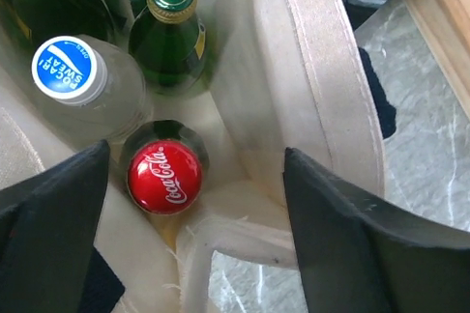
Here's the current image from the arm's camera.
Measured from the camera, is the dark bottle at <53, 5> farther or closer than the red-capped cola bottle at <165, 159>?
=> farther
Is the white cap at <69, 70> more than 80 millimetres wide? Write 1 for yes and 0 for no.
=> 0
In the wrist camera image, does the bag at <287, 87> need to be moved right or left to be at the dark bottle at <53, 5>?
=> left
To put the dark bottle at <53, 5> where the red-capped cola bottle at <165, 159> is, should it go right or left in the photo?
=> right
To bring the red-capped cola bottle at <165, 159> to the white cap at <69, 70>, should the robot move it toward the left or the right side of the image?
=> left
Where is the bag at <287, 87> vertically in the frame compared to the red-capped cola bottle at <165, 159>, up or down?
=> up
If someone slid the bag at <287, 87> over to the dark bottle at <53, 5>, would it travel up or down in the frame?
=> up
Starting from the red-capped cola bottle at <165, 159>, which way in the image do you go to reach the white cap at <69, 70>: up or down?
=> up
